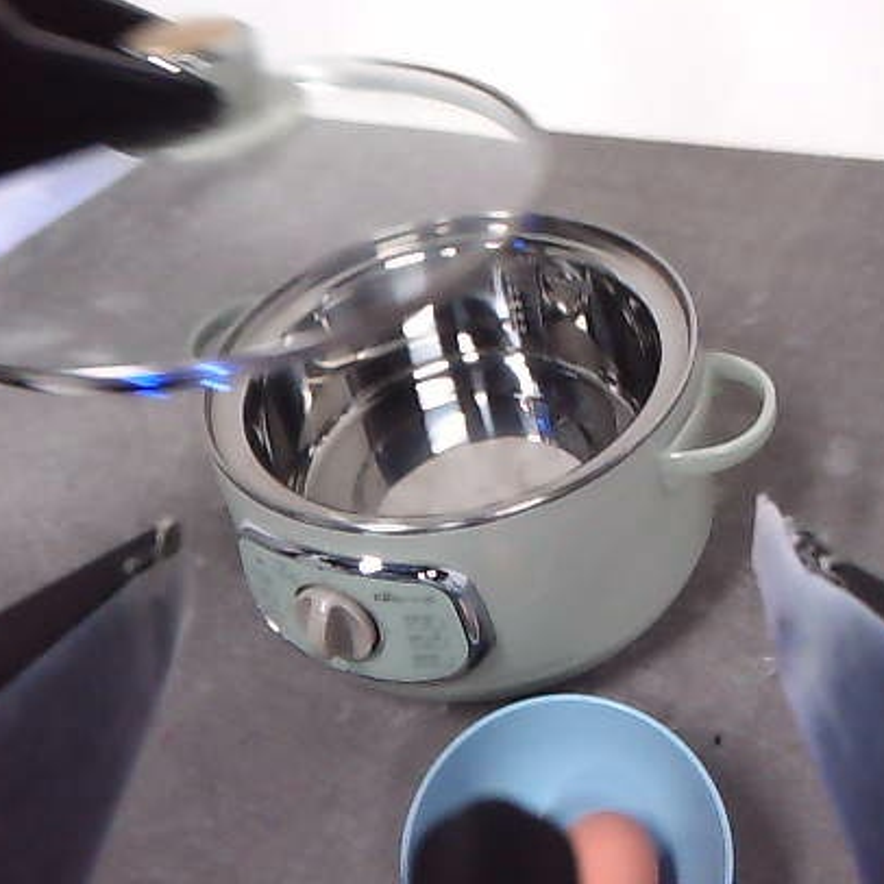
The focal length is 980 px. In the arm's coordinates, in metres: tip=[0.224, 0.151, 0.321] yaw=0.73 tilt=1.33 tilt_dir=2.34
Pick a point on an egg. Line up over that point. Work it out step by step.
Egg: at (612, 852)
Going straight down, the gripper lands: below the picture
Offset right in the picture ≈ 0.019 m
Offset up in the picture ≈ 0.100 m
Picture right, in the arm's axes = (cos(yaw), sin(yaw)) = (cos(0.73), sin(0.73)) = (0.745, 0.667)
Picture up, in the arm's axes = (-sin(yaw), cos(yaw)) = (-0.667, 0.745)
Move = offset right · picture right + offset up · picture up = 0.019 · (0.745, 0.667) + 0.100 · (-0.667, 0.745) = (-0.053, 0.087) m
Goal = tip + move = (0.224, 0.151) + (-0.053, 0.087) = (0.171, 0.238) m
Distance to move = √((-0.053)² + 0.087²) = 0.102 m
Lined up to begin with (within 0.02 m)? 0.102 ≥ 0.02, so no
